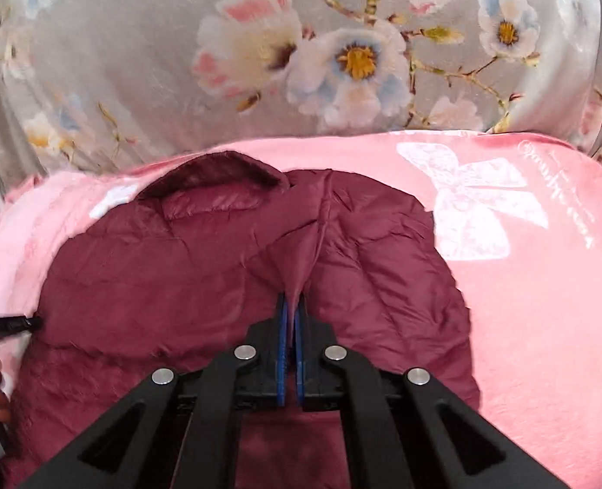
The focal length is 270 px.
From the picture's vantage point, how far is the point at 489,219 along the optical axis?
279 mm

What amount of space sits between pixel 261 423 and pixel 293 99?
0.437 metres

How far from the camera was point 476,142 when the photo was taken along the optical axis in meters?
0.403

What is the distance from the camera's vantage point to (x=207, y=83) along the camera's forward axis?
349 mm

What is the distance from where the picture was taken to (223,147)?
1.507 feet

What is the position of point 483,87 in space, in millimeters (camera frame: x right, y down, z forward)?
(341, -280, 341)

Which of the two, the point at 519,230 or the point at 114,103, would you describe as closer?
the point at 519,230

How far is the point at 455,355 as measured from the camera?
0.550ft

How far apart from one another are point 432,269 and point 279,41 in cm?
35.8

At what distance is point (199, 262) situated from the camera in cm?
27.1

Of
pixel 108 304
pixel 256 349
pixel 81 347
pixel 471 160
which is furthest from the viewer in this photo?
pixel 471 160

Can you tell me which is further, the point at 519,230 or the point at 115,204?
the point at 115,204

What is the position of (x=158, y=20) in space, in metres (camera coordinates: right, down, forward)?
(-0.205, -0.324, 0.242)

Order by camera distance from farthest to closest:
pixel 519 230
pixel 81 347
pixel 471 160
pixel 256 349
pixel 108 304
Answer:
pixel 471 160 → pixel 519 230 → pixel 108 304 → pixel 81 347 → pixel 256 349

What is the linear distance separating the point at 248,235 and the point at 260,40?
0.284 m

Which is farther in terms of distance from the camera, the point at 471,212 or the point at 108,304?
the point at 471,212

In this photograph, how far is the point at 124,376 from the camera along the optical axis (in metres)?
0.173

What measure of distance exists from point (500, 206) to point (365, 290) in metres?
0.250

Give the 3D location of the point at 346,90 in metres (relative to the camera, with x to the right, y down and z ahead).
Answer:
(0.078, -0.253, 0.387)

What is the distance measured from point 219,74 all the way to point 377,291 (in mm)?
376

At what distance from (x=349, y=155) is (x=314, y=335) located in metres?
0.372

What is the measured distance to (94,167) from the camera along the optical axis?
488 millimetres

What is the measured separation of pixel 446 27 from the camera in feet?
0.880
